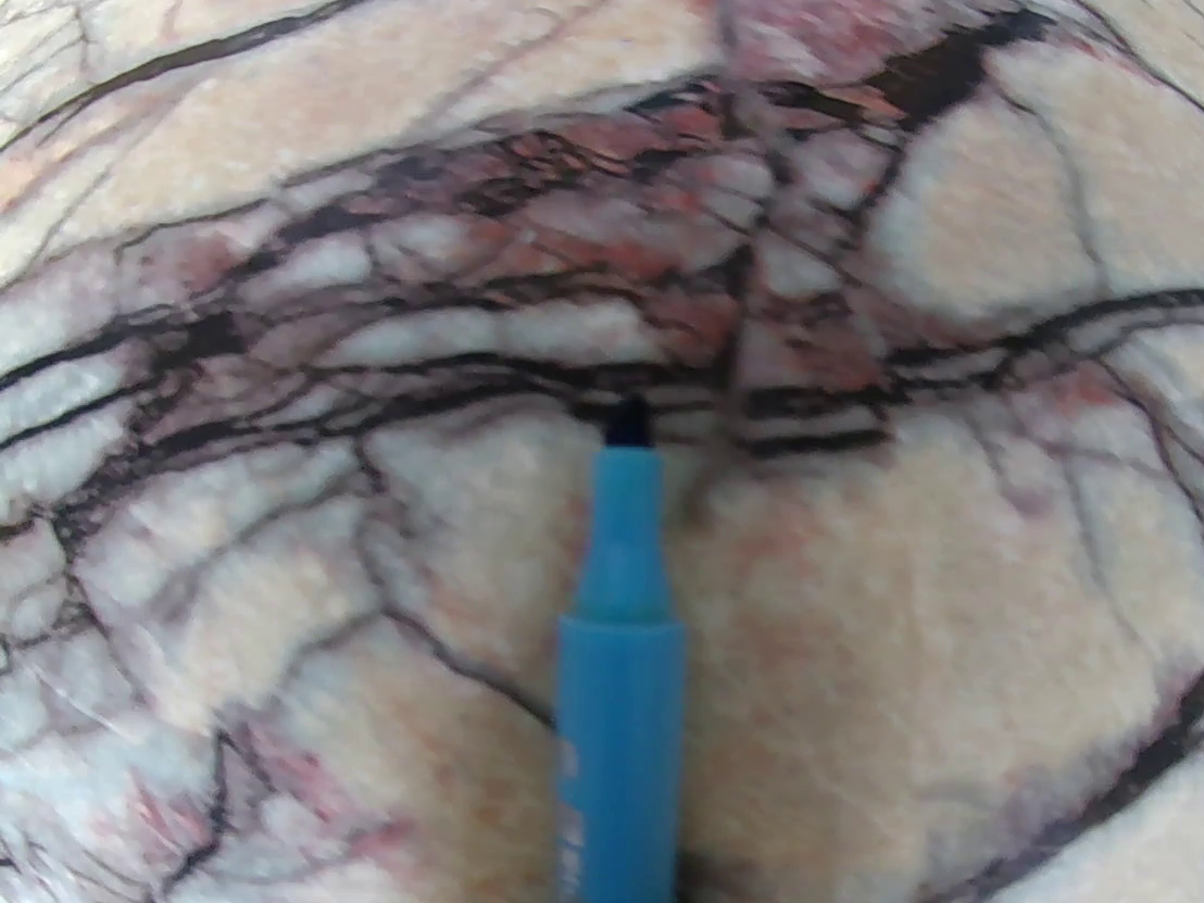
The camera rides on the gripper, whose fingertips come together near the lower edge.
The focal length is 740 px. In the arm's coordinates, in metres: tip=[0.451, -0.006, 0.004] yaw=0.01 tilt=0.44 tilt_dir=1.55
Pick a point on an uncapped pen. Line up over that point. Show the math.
Uncapped pen: at (618, 727)
Going straight down, the gripper lands at: (642, 890)
Offset right in the image ≈ -0.003 m
Offset up in the image ≈ 0.027 m
Image right, in the arm's axes = (cos(yaw), sin(yaw)) = (cos(0.01), sin(0.01)) = (1.000, 0.010)
Image up, in the arm's axes = (-sin(yaw), cos(yaw)) = (-0.010, 1.000)
Move = offset right × image right + offset up × image up = -0.003 × (1.000, 0.010) + 0.027 × (-0.010, 1.000) = (-0.003, 0.027) m
New position = tip + move = (0.451, -0.006) + (-0.003, 0.027) = (0.448, 0.021) m
Length of the move = √((-0.003)² + 0.027²) = 0.027 m
Lined up before the move (within 0.02 m)? 0.027 ≥ 0.02, so no
